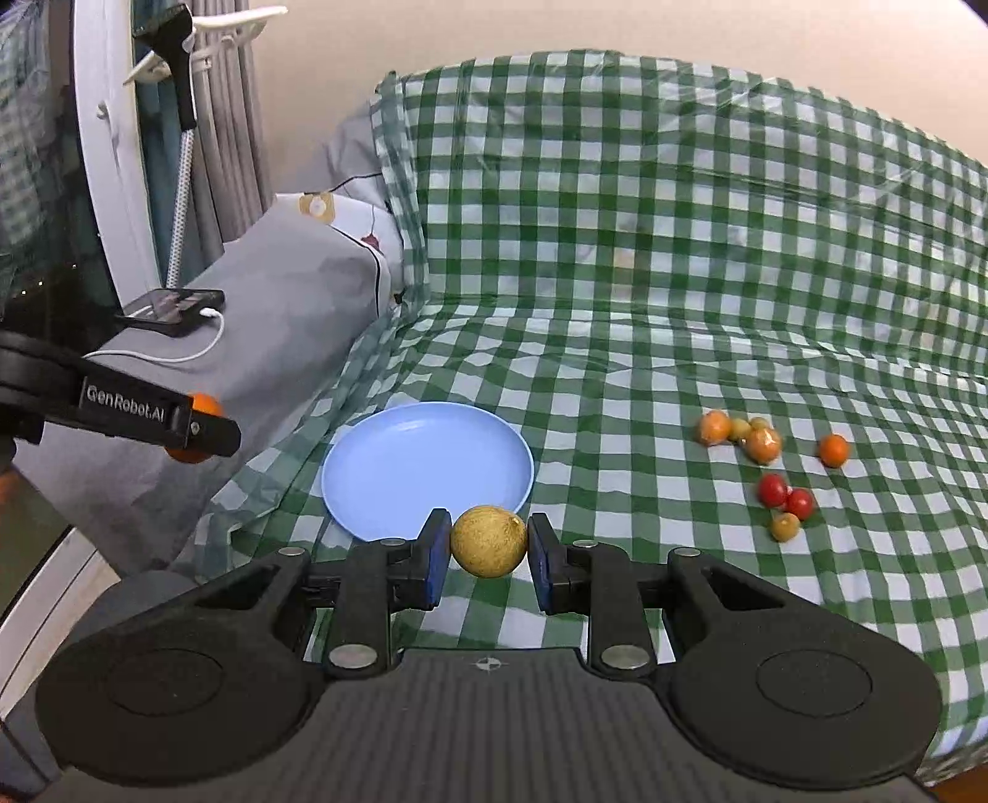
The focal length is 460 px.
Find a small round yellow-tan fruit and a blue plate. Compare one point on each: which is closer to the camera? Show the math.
Small round yellow-tan fruit: pixel (488, 540), depth ≈ 12.3 cm
Blue plate: pixel (427, 462), depth ≈ 44.5 cm
Depths: 12.3 < 44.5
Answer: small round yellow-tan fruit
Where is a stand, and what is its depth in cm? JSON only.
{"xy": [183, 185], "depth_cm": 61.5}
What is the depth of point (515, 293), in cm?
72.5
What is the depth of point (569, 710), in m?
0.047
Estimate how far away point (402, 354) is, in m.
0.601
